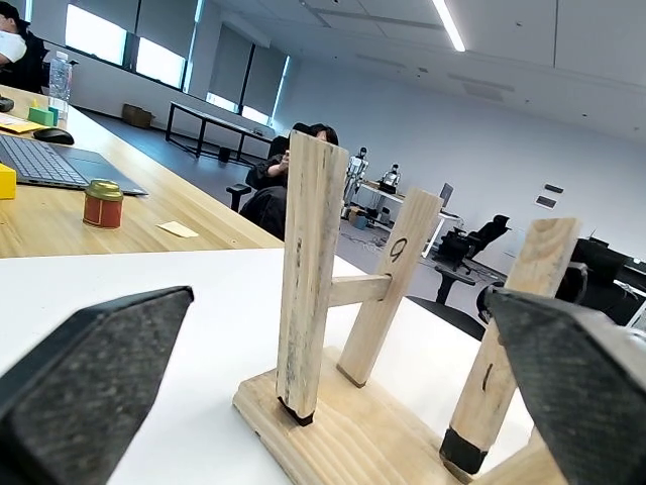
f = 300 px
closer one? the point at (537, 409) / the point at (29, 422)
=> The point at (29, 422).
closer one? the point at (189, 291) / the point at (142, 412)
=> The point at (142, 412).
closer one? the point at (103, 162) / the point at (515, 316)
=> The point at (515, 316).
